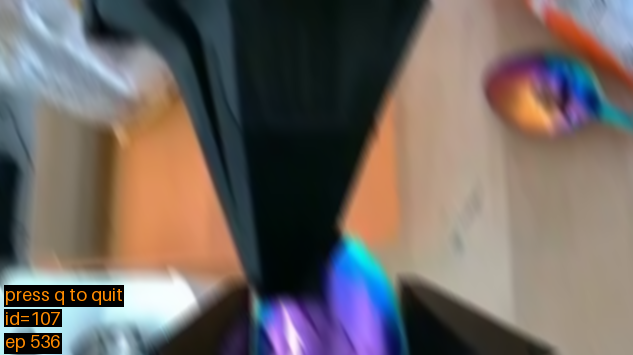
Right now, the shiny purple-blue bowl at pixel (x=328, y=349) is 1.3 centimetres from the gripper tips.
